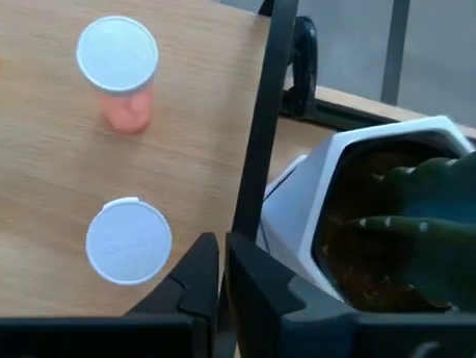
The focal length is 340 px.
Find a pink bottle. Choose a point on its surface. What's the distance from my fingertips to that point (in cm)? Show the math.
Where the fingertips would meet: pixel (225, 246), depth ~ 10.9 cm
Pink bottle: pixel (116, 46), depth ~ 11.0 cm
Ahead = object depth - fingertip depth = 11.0 - 10.9 = 0.1 cm
Right of the fingertips ~ -3.6 cm
Down from the fingertips ~ -6.5 cm
Distance = sqrt(ahead**2 + right**2 + down**2) = sqrt(0.1**2 + (-3.6)**2 + (-6.5)**2) = 7.4 cm
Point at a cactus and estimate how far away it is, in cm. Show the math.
Position in the image: (455, 218)
Edge pixels: (434, 158), (434, 300)
Apparent span = 300 - 158 = 142 px
Real span ~ 7.0 cm
Depth = focal length * real span / apparent span = 340 * 7.0 / 142 = 16.8 cm
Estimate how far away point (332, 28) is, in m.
1.29
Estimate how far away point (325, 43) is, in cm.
127.9
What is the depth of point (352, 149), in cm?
19.9
